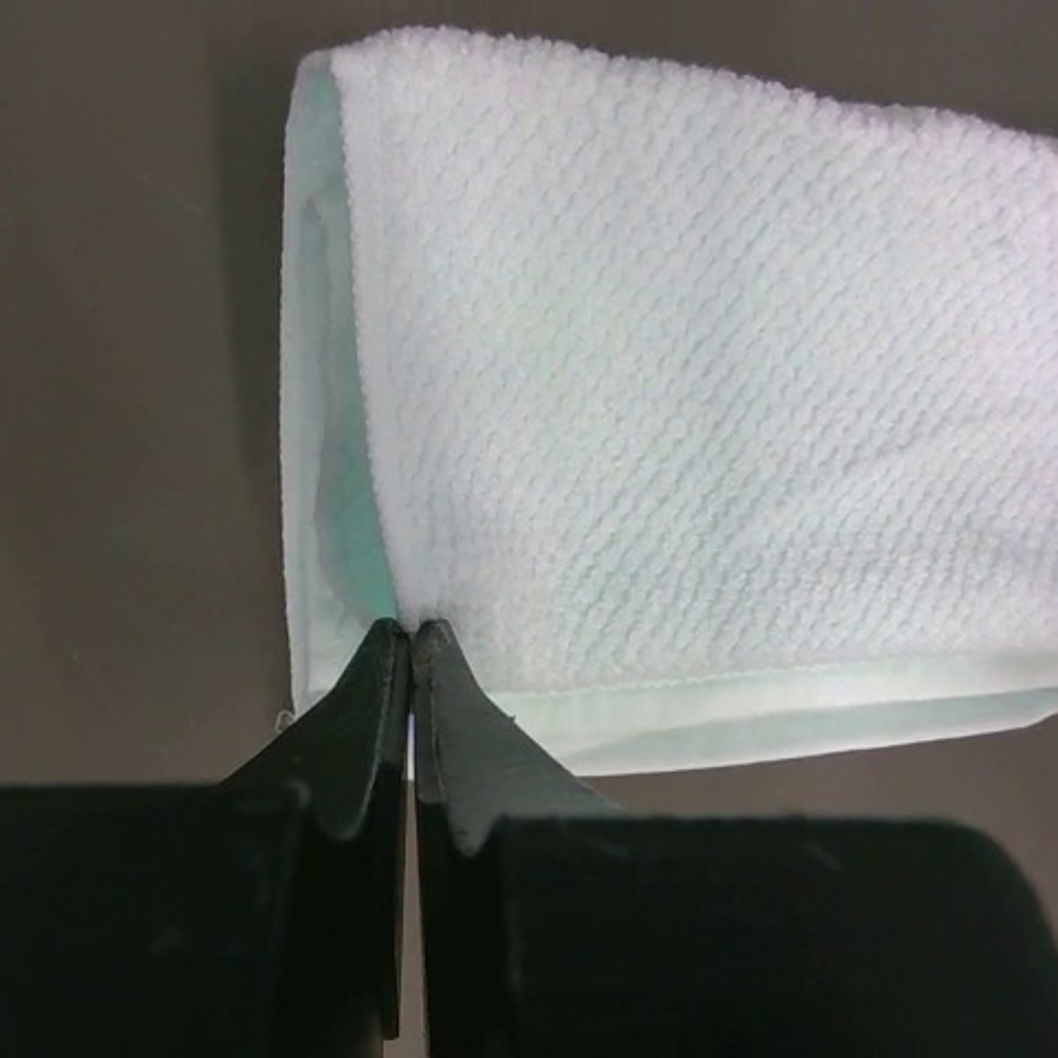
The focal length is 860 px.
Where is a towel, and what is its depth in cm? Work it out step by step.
Position in the image: (691, 375)
Edges: (689, 69), (689, 765)
Apparent size = 765 - 69 = 696 px
True size ≈ 14.5 cm
Distance from the camera = focal length × true size / apparent size = 860 × 14.5 / 696 = 17.9 cm
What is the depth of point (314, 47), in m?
0.156
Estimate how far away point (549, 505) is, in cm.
16.4
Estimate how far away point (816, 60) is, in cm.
17.9
